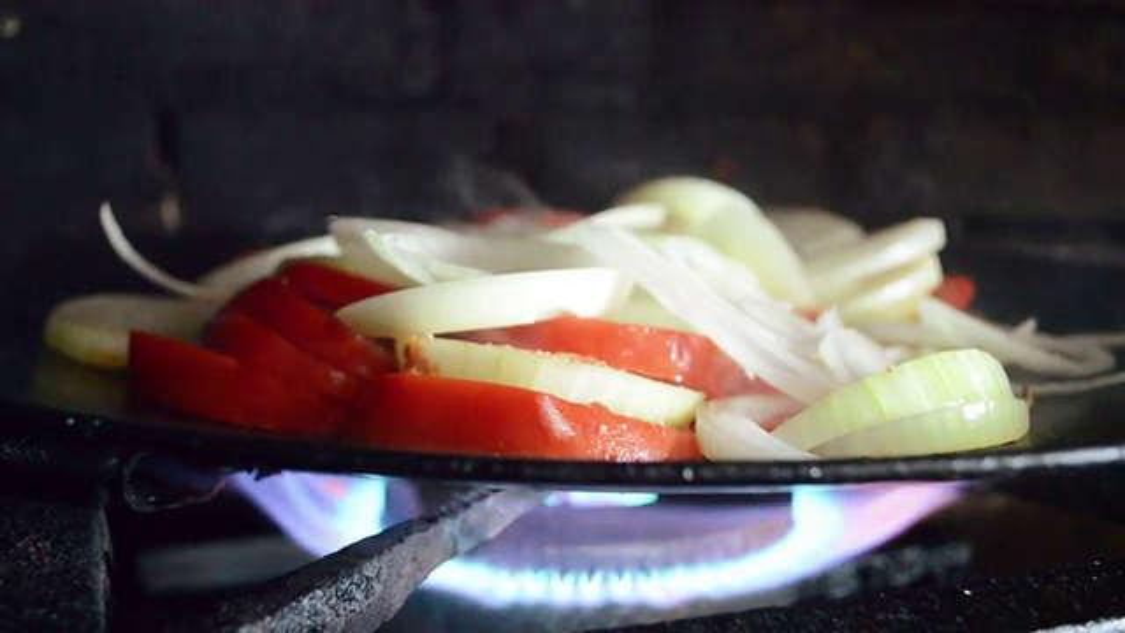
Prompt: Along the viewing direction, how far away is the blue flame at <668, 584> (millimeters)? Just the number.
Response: 353

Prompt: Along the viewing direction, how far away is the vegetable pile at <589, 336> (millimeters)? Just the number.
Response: 376

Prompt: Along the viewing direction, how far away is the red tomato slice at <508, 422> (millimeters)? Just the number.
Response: 341

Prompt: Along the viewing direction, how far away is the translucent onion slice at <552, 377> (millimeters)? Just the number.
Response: 355

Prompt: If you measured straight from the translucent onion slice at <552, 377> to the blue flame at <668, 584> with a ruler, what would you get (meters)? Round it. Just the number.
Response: 0.04

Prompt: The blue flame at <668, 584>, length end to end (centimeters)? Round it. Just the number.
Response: 13

